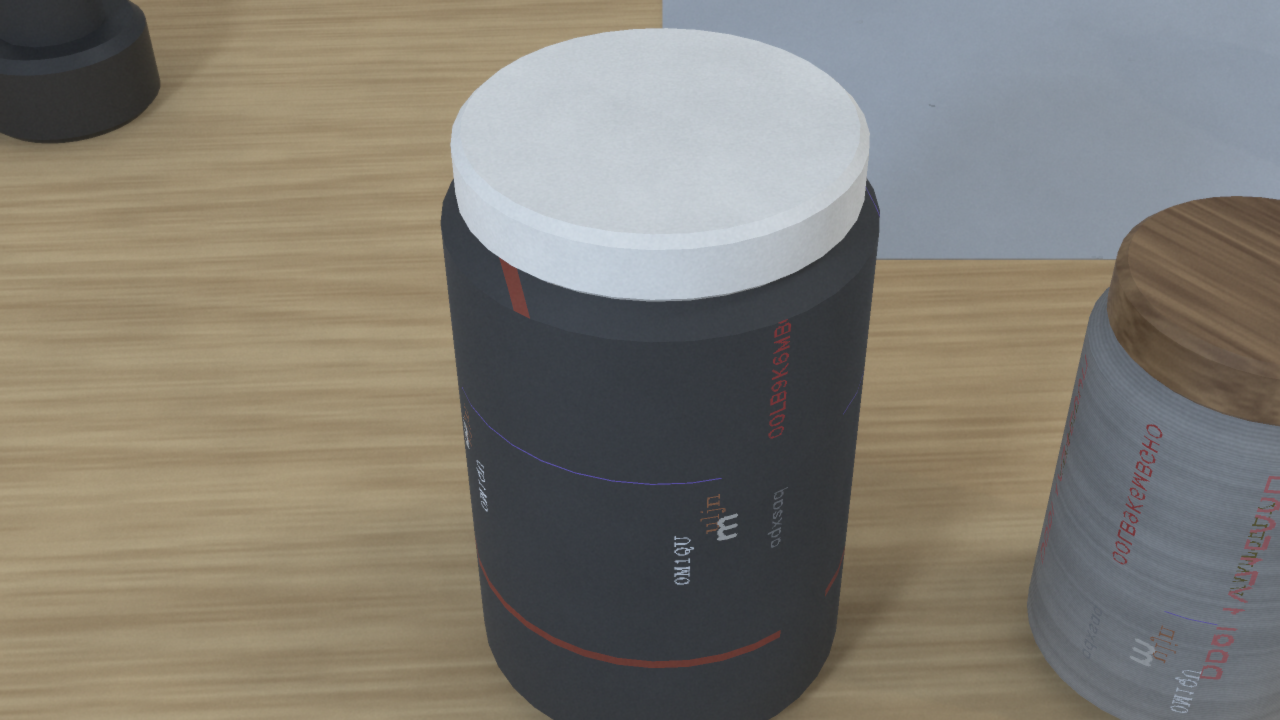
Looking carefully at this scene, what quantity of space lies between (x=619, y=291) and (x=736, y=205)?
0.087 ft

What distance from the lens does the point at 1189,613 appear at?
1.091 feet

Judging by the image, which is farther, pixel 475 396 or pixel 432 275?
pixel 432 275

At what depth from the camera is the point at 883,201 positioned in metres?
0.542

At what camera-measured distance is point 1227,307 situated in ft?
1.008

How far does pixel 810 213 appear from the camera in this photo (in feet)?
0.916

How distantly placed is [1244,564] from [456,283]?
17.3 cm

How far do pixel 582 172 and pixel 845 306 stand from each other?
0.188 ft

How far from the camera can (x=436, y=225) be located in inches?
21.04

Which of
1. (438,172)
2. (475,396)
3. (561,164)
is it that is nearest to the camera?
(561,164)

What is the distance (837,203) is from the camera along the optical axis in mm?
284

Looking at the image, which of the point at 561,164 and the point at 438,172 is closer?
the point at 561,164

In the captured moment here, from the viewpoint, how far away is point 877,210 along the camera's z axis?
0.312m

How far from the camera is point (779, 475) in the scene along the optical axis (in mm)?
311

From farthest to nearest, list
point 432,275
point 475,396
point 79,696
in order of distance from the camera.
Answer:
point 432,275 → point 79,696 → point 475,396

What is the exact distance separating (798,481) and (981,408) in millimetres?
157

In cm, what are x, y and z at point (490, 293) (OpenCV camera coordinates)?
(-2.8, -1.3, 29.1)

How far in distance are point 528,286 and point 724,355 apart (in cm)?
3.9

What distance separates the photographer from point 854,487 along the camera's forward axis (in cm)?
43.1

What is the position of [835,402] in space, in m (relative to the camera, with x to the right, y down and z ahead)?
(0.040, 0.009, 0.312)

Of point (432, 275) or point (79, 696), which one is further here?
point (432, 275)

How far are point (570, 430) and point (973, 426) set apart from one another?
7.43 inches

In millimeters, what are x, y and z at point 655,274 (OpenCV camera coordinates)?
(3, -15, 275)
